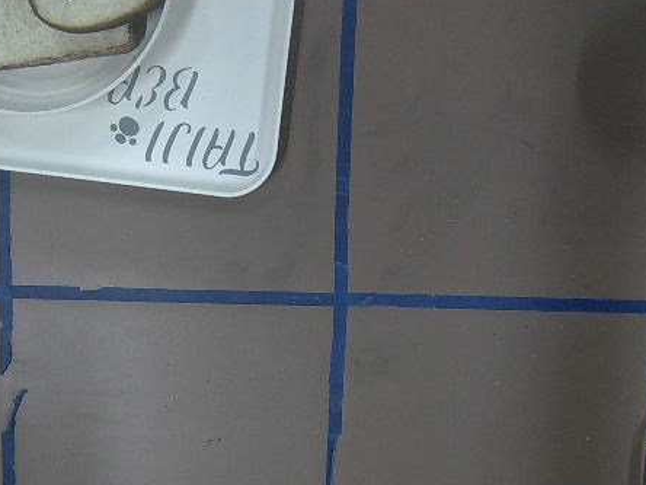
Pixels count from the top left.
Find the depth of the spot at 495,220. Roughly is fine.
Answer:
49 cm
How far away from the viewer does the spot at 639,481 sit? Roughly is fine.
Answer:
51 cm
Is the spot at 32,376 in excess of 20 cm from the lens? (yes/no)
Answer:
yes
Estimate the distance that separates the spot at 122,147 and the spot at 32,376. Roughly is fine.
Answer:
18 cm
